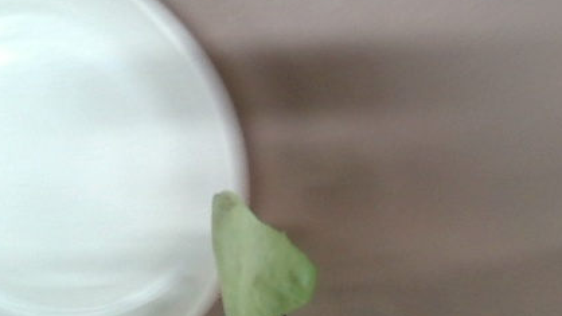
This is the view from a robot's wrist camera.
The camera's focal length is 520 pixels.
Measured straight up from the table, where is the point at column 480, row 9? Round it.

about 0 inches

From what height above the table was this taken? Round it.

about 9 inches

